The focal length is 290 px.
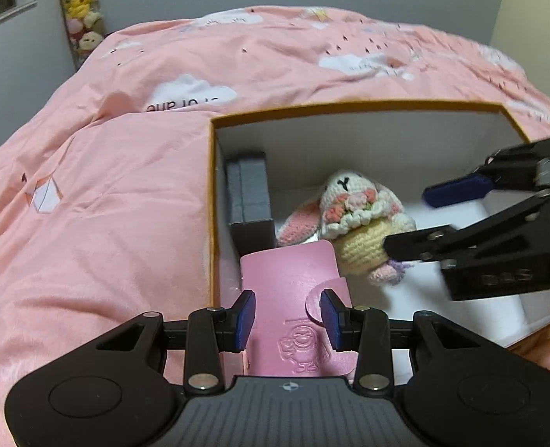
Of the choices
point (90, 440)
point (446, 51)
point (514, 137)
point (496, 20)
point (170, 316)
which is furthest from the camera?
point (496, 20)

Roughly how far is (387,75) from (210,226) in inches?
21.12

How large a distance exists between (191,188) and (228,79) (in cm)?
28.1

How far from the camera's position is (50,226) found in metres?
0.246

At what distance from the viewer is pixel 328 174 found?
0.299 metres

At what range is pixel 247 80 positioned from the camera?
446 millimetres

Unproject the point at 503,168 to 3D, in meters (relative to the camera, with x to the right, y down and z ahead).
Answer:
(0.146, -0.036, 0.143)

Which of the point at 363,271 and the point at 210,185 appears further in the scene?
the point at 363,271

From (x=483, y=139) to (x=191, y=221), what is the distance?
12.40 inches

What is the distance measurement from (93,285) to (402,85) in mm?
559

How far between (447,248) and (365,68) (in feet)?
1.722

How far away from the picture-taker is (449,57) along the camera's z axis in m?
0.729

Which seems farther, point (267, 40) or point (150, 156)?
point (267, 40)

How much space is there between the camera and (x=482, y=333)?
0.218 meters

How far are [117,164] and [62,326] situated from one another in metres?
0.212

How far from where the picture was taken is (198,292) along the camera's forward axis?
20.4 cm

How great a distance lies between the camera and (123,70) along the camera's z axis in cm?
38.9

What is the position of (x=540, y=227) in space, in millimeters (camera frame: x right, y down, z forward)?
(108, 1, 82)

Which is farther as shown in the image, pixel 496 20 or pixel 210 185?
pixel 496 20

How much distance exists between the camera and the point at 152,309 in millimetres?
177

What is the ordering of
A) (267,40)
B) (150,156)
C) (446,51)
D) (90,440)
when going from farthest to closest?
(446,51)
(267,40)
(150,156)
(90,440)

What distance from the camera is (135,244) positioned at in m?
0.193

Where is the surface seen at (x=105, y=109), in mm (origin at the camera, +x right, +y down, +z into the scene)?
(-274, -183, 385)
